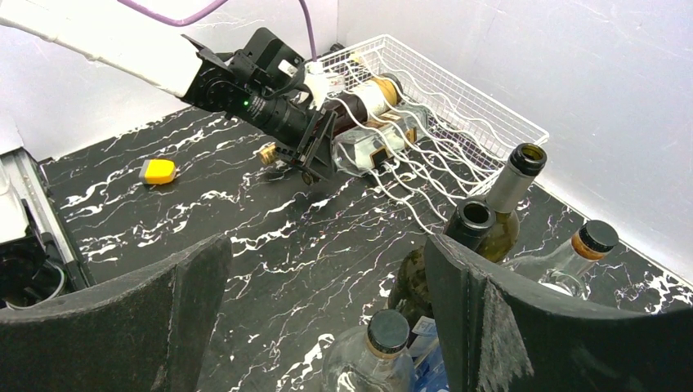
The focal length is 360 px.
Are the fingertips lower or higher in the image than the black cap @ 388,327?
Higher.
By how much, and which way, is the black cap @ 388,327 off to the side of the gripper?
Right by 3.6 centimetres.
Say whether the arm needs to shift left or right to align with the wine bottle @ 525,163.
Right.
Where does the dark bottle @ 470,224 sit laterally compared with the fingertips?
Right by 9.8 centimetres.
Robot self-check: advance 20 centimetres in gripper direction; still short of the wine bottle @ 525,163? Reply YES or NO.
NO.
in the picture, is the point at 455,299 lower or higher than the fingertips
Lower.
